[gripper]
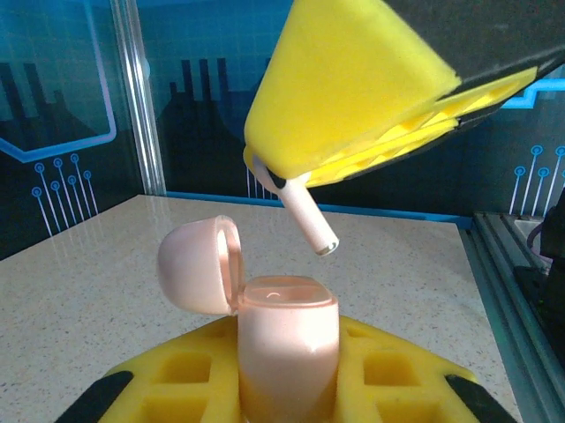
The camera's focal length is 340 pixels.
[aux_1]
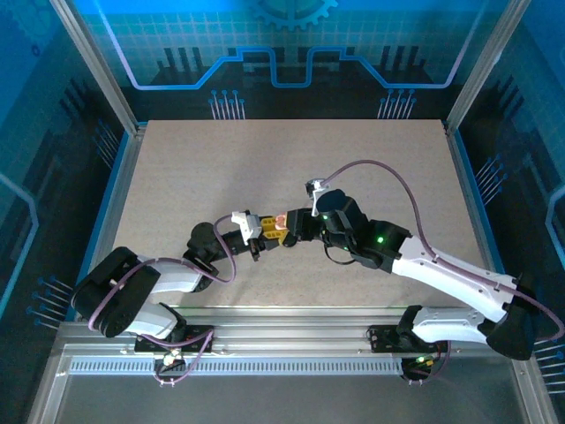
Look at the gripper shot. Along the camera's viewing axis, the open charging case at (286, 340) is 59 millimetres out.
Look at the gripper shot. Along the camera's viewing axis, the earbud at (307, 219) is 75 millimetres out.
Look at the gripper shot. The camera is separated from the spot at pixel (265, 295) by 68 millimetres.
